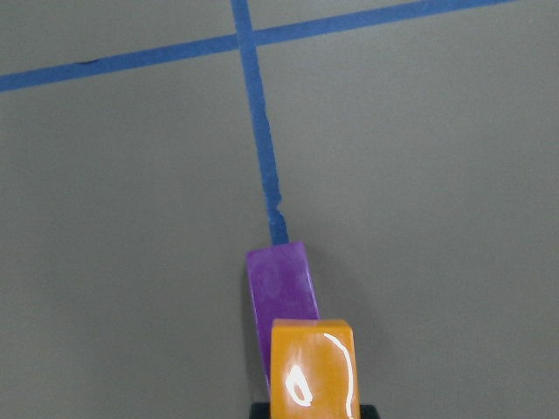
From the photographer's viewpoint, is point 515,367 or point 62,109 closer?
point 515,367

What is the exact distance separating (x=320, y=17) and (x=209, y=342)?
7.91 inches

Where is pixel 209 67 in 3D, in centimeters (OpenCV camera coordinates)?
(-4.3, -8.4, 24.1)

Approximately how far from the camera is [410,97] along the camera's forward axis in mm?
237

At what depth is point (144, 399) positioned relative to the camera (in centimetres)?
22.1

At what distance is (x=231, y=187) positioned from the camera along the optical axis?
233mm

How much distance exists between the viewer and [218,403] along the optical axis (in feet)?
0.723

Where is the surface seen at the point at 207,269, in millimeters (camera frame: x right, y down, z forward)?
(-41, 35, 228)

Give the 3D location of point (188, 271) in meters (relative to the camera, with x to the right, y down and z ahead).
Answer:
(-0.052, 0.036, 0.228)

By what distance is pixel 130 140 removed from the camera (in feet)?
0.778

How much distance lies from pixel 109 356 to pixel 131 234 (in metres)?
0.069

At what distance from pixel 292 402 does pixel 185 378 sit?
10.4 centimetres

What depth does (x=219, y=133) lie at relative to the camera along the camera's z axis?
9.31 inches

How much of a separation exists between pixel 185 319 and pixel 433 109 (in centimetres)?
18.6

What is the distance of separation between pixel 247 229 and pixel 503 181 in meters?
0.149

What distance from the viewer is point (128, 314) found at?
22.6 cm

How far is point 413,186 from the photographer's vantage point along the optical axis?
0.758ft

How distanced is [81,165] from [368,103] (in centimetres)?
17.2

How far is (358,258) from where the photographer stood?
0.227 metres
